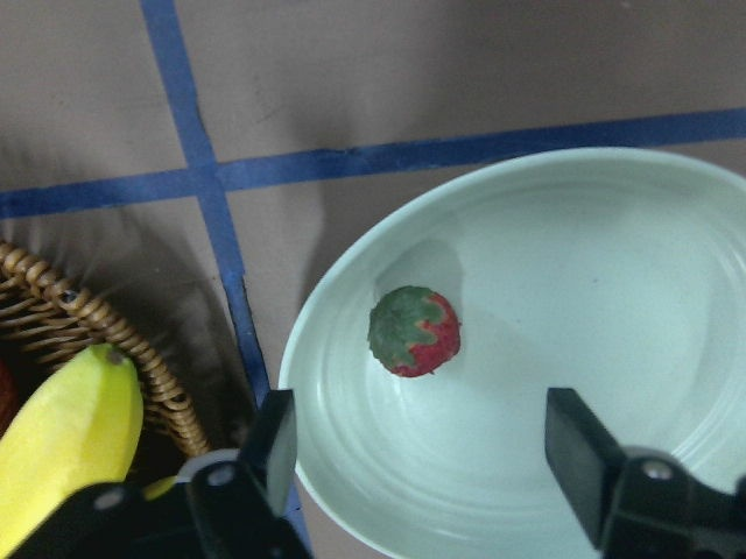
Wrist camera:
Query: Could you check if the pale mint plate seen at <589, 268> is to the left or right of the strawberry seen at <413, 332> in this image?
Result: Right
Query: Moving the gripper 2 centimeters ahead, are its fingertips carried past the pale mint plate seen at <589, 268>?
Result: No
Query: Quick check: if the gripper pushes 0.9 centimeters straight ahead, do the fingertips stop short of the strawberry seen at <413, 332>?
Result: Yes
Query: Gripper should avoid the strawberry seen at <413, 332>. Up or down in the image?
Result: Down
